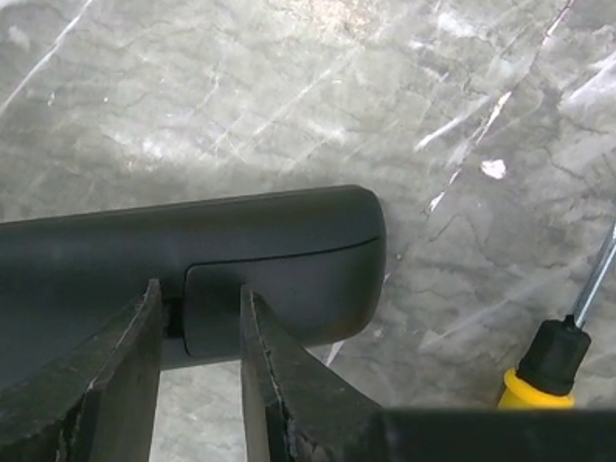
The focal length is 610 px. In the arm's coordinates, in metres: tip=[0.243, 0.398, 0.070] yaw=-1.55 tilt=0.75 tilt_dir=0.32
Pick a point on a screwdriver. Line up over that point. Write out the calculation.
Screwdriver: pixel (542, 380)
Spot straight below the gripper: (203, 300)
Error right in the picture ≈ 0.087 m
Error up in the picture ≈ -0.028 m
Picture right, in the arm's axes = (cos(yaw), sin(yaw)) = (cos(-1.55), sin(-1.55)) = (0.021, -1.000)
Picture up, in the arm's axes = (-sin(yaw), cos(yaw)) = (1.000, 0.021)
Move = error right × picture right + error up × picture up = 0.087 × (0.021, -1.000) + (-0.028) × (1.000, 0.021) = (-0.026, -0.088) m
Goal = tip + move = (0.243, 0.398) + (-0.026, -0.088) = (0.217, 0.310) m
Length of the move = √((-0.026)² + (-0.088)²) = 0.092 m
Lined up before the move (within 0.02 m)? 0.092 ≥ 0.02, so no
